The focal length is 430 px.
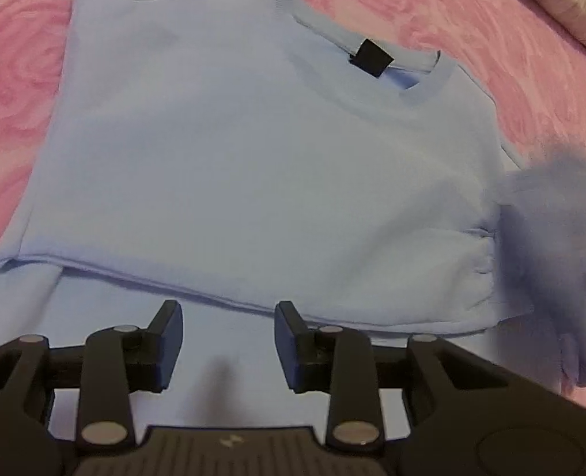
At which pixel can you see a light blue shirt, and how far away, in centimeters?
[239, 162], 27.1 centimeters

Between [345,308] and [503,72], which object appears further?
[503,72]

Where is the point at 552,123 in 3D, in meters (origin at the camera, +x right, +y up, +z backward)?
(0.362, 0.144, -0.496)

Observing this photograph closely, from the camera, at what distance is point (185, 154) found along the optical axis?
0.840 ft

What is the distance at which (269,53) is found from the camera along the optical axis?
12.14 inches

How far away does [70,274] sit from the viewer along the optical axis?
0.666 feet

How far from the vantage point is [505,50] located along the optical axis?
19.38 inches

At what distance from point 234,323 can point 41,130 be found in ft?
0.533

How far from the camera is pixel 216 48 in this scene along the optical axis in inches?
11.34

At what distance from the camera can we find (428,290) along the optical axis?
304mm

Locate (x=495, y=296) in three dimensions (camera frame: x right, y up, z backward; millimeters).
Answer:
(174, -52, -336)

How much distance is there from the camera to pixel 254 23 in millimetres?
310

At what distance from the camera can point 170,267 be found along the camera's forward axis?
0.757ft

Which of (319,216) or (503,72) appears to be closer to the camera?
(319,216)

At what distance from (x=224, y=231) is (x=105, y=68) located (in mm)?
133

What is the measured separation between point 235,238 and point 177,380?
9.0cm

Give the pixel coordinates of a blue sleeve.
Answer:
(551,219)

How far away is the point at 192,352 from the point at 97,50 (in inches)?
8.03

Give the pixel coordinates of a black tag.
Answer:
(372, 56)
